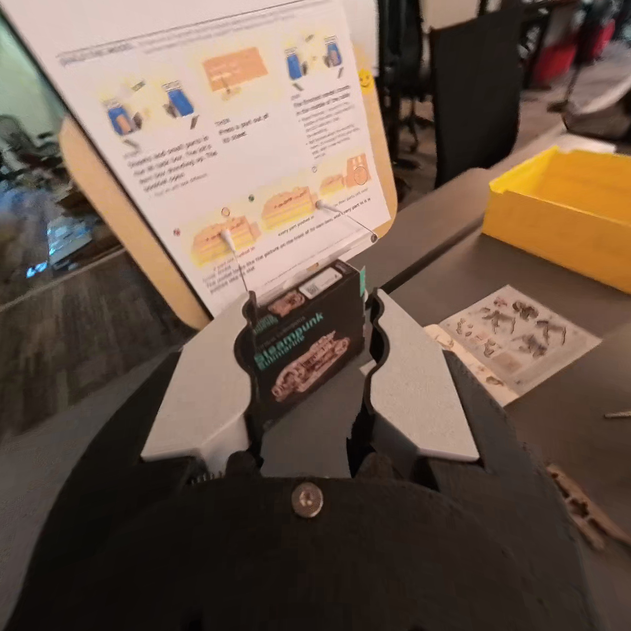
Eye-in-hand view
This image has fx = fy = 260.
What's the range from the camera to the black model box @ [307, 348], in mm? The camera is 300 mm from the black model box @ [307, 348].
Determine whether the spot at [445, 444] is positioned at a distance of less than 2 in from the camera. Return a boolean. false
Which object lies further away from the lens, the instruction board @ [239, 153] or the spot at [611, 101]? It would be the spot at [611, 101].
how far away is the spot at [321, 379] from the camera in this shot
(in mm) Close to 371 mm.
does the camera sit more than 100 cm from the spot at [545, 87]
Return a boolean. true
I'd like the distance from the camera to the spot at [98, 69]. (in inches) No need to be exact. It's 8 in away.
